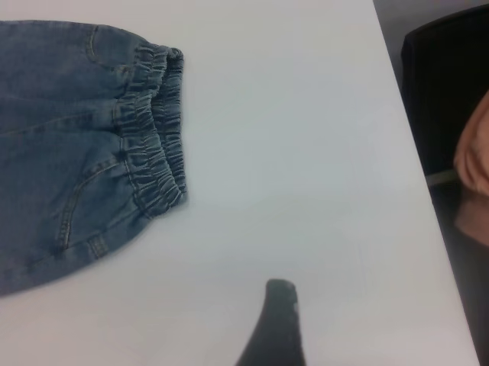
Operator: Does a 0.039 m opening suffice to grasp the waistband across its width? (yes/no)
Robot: No.
